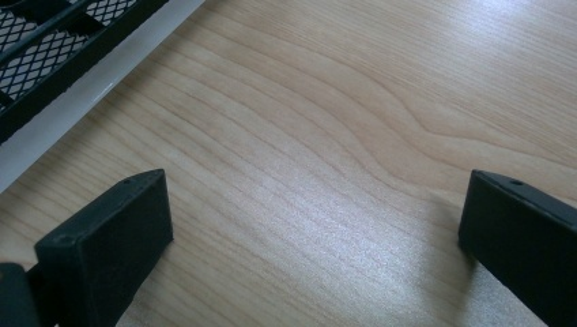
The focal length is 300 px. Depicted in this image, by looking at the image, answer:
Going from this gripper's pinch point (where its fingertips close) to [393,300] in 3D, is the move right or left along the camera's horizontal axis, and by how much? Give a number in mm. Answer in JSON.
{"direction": "right", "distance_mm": 24}

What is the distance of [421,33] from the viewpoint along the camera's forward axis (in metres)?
0.136

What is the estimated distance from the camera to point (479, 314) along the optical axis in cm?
8.8

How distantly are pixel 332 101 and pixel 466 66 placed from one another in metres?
0.062

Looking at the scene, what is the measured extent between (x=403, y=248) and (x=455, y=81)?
7.6 centimetres

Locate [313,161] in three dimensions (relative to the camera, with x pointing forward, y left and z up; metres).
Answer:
(0.109, -0.009, 0.001)

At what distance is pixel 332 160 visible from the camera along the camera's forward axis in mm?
110

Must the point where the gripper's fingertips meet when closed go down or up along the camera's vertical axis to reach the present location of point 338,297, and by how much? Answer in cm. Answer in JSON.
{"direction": "down", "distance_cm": 3.5}

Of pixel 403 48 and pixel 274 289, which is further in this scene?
pixel 403 48

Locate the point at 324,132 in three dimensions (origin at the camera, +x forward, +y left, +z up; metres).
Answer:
(0.114, -0.014, 0.012)

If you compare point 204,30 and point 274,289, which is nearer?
point 274,289

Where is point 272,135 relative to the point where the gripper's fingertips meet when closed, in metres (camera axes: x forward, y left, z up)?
(0.002, 0.015, 0.017)

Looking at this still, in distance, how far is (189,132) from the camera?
0.377 feet

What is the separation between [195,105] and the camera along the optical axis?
0.120 meters

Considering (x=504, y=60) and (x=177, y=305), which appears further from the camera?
(x=504, y=60)

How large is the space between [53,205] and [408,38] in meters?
0.158

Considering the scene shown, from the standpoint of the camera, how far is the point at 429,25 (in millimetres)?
138

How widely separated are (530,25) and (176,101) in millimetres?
164

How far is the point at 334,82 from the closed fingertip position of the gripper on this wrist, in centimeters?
4.3

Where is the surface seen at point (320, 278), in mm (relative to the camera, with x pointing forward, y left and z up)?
(93, -10, -36)

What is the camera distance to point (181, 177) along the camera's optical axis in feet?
0.351

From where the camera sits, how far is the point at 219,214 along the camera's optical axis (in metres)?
0.101

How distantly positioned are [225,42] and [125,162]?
2.68 inches

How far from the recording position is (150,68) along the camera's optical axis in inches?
5.07

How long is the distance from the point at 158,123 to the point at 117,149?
1.8 cm
